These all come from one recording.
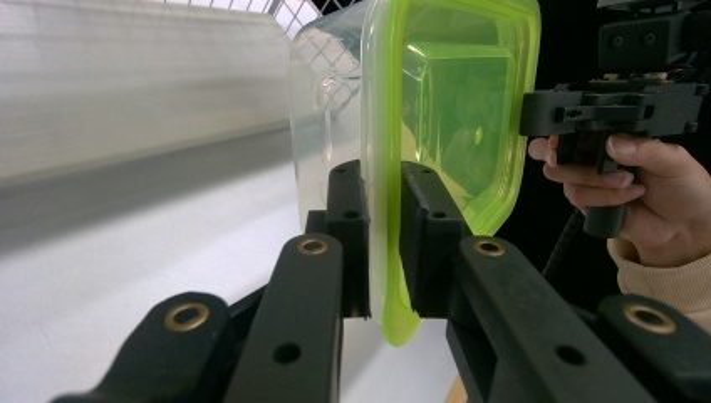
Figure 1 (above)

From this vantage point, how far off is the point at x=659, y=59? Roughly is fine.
about 23cm
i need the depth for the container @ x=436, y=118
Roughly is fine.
about 18cm
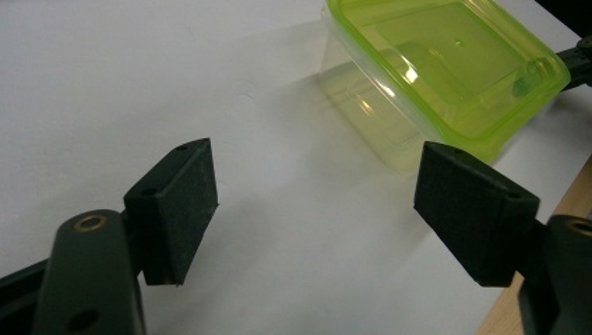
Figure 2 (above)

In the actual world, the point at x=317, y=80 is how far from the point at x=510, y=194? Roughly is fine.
about 14cm
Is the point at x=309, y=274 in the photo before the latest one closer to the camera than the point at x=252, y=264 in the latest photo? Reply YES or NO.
YES
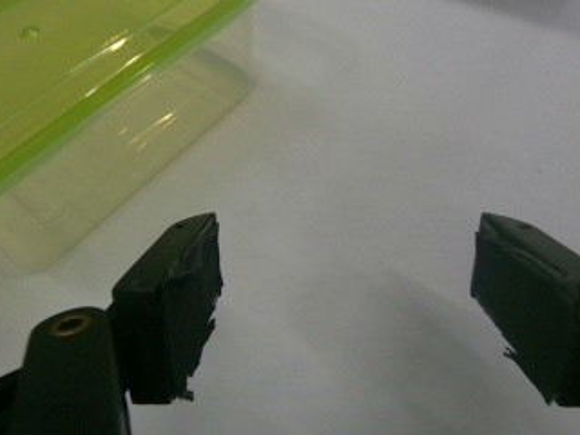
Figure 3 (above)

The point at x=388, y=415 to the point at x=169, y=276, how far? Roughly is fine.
about 8cm
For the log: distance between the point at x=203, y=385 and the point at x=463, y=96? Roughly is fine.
about 15cm
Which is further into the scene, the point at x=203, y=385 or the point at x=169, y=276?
the point at x=203, y=385
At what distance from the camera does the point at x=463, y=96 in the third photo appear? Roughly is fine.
about 17cm
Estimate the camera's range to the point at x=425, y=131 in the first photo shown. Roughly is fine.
about 18cm
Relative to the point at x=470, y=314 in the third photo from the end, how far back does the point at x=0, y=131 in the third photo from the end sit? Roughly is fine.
about 13cm
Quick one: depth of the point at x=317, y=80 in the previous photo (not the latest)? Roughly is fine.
about 19cm
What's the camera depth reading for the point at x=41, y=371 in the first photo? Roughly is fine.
about 18cm
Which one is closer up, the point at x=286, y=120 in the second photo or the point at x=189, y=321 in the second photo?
the point at x=189, y=321 in the second photo
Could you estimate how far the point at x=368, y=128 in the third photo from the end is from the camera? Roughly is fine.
about 10cm
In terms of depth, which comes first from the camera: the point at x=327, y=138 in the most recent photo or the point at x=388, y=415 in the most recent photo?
the point at x=388, y=415 in the most recent photo
